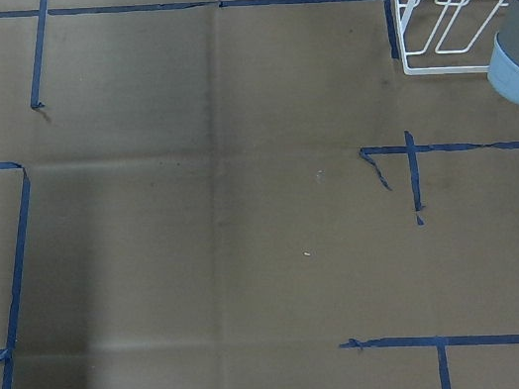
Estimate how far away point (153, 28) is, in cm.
97.0
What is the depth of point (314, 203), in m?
0.85
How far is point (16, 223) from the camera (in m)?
0.86
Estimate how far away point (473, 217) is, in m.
0.83
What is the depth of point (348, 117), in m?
0.90
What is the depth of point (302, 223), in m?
0.84
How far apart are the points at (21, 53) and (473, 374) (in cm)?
70.5
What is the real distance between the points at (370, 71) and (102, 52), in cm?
36.7
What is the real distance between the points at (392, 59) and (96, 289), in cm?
49.2
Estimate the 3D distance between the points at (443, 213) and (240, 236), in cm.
24.7
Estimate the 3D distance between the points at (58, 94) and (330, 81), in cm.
36.4
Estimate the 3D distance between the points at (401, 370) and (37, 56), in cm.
62.0
